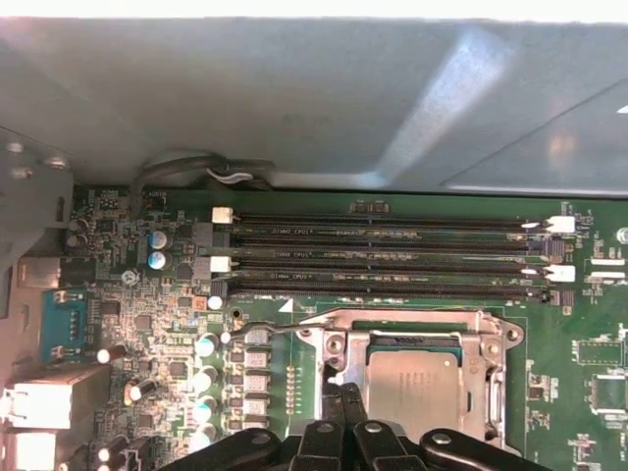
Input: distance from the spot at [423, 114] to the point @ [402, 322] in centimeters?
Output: 10.8 cm
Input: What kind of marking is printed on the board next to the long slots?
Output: Small white lettering
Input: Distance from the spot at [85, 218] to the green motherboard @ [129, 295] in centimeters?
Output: 4.2 cm
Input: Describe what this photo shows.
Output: The photo looks down into an open metal computer case with a green circuit board inside. Long dark memory slots run across the board above a processor socket, and small components and ports crowd the left side. The black jaws of a gripper reach in from the bottom edge.
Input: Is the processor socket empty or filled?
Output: Filled, with a chip in it
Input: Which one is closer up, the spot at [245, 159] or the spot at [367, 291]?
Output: The spot at [245, 159]
